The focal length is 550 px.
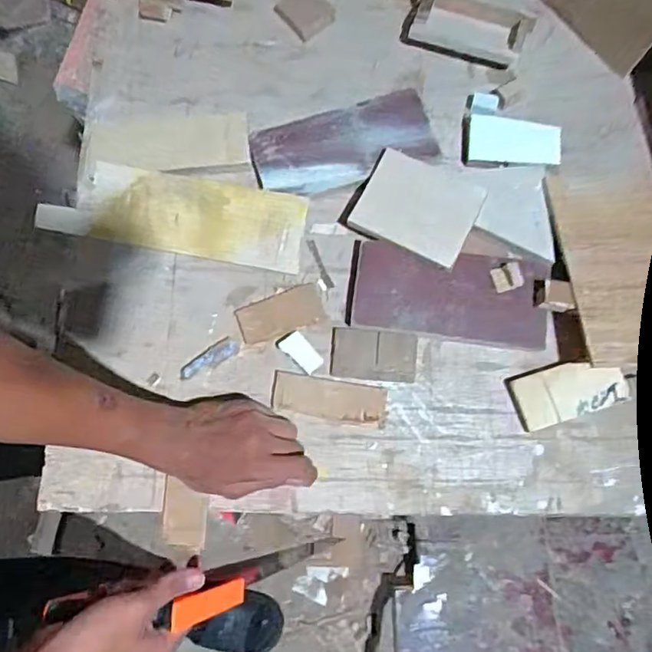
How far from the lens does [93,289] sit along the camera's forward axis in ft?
1.93

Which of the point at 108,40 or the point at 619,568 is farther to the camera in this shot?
the point at 619,568

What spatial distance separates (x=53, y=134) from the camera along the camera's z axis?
1.56 metres

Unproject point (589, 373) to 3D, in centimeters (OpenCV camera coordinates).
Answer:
(25.6, 4.6, 53.7)

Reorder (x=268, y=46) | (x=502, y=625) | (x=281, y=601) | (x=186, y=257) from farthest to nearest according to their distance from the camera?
(x=281, y=601)
(x=502, y=625)
(x=268, y=46)
(x=186, y=257)

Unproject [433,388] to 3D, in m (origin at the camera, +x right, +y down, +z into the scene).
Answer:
(0.108, 0.062, 0.552)

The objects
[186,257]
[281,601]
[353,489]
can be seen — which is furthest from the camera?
[281,601]

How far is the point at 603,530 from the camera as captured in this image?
1.09m

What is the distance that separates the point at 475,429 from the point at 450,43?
437 millimetres

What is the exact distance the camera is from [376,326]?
553 mm

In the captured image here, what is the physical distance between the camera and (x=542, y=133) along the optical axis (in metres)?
0.59

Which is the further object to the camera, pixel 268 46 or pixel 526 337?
pixel 268 46

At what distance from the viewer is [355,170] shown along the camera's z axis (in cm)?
59.5

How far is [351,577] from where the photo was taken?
3.748ft

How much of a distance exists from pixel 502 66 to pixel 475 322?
304 mm

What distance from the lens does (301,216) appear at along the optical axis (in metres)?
0.56

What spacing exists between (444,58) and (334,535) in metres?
0.93

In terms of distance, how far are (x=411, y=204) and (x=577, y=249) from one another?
0.569ft

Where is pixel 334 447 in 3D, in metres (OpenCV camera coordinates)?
(0.008, 0.119, 0.540)

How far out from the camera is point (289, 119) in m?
0.61

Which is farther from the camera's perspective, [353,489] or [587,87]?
[587,87]

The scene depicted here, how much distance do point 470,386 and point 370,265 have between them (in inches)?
6.17

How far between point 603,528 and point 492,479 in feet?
2.39
